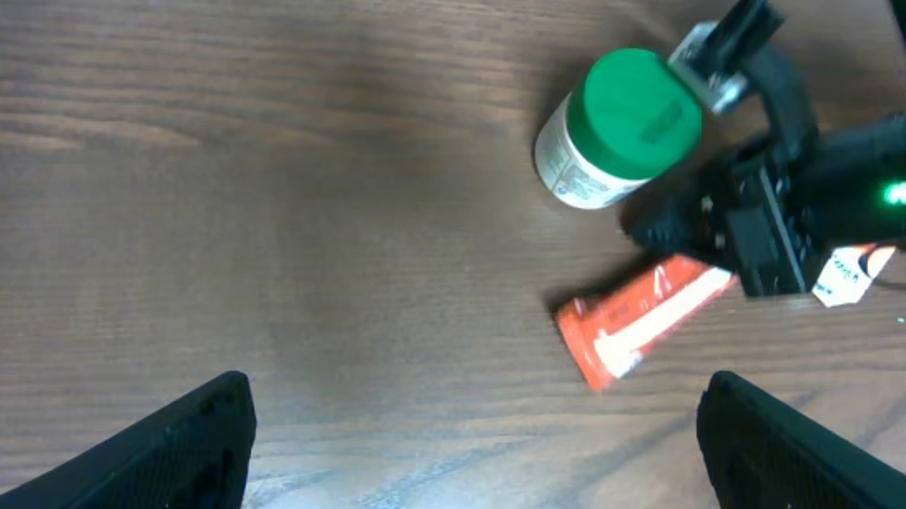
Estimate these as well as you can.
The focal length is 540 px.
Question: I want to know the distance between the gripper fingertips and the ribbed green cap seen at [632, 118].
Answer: My estimate: 20.7 centimetres.

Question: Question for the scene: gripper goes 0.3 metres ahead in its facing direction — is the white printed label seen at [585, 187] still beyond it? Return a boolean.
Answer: False

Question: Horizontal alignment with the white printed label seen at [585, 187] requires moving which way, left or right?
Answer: Right, as far as I can tell.

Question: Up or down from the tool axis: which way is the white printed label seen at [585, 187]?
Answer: It's down in the gripper's frame.

